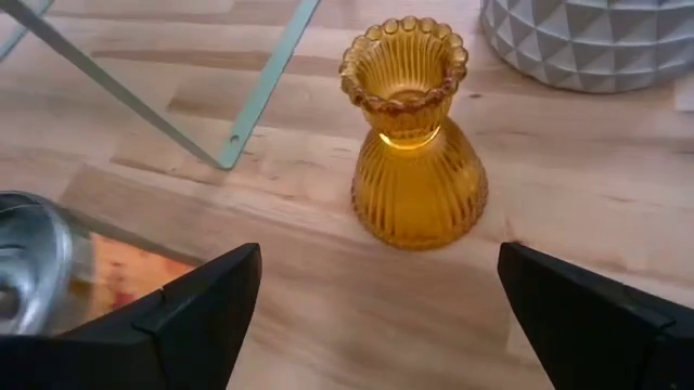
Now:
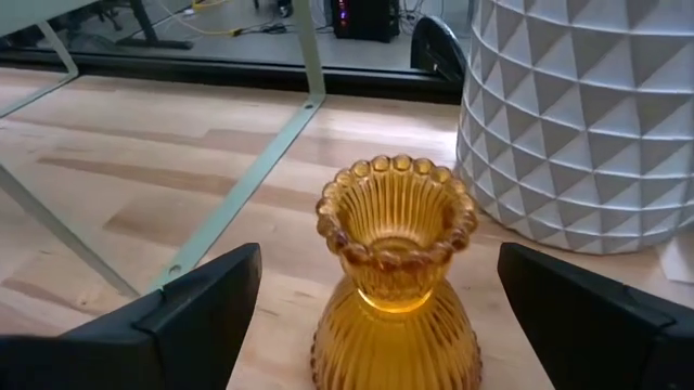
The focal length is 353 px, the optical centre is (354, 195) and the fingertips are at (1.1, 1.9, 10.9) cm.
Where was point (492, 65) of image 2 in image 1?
out of view
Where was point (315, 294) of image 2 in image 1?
[350, 148]
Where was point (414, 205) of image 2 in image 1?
[421, 60]
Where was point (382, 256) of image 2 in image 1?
[390, 103]
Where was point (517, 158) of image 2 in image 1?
[535, 2]
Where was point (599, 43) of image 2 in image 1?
out of view
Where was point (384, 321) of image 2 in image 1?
[400, 157]
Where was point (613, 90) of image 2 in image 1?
out of view
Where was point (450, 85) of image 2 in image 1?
out of view
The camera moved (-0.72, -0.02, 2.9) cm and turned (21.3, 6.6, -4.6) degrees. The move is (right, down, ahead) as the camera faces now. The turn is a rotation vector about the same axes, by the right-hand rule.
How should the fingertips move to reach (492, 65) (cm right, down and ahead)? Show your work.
Same point in image 1: out of view, so can't triangulate
Depth ≈ 15.0 cm
Right of the camera = (x − centre x) × depth / focal length = (492 − 354) × 15.0 / 353 = 5.9 cm
Down from the camera = (y − centre y) × depth / focal length = (65 − 195) × 15.0 / 353 = -5.5 cm
Offset = (right, down, depth) − fingertips = (5.9, -5.5, 15.0) − (1.1, 1.9, 10.9) = (4.8, -7.4, 4.1) cm
If I closed now, would that point be between the fingertips? no
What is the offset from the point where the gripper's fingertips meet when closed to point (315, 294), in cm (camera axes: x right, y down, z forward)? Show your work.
Same point in image 1: (350, 148)
Lens distortion: small
Without the rotation = (350, 148) rotated by (-21.3, -6.6, 4.6) degrees = (307, 279)
Shift in y = 279 − 294 = -15 px
Pixels from centre = 279 − 195 = 84 px
Depth = (focal length × move down − pixels from centre × move ahead) / shift = (353 × (-0.02) − 84 × 2.9) / (-15) = (-7.06 − 243.6) / (-15) = -250.66 / (-15) = 16.7 cm
Right of the camera = (x − centre x) × depth / focal length = (315 − 354) × 16.7 / 353 = -1.8 cm
Down from the camera = (y − centre y) × depth / focal length = (294 − 195) × 16.7 / 353 = 4.7 cm
Offset = (right, down, depth) − fingertips = (-1.8, 4.7, 16.7) − (1.1, 1.9, 10.9) = (-2.9, 2.8, 5.8) cm
If I closed now, would that point be between the fingertips? no
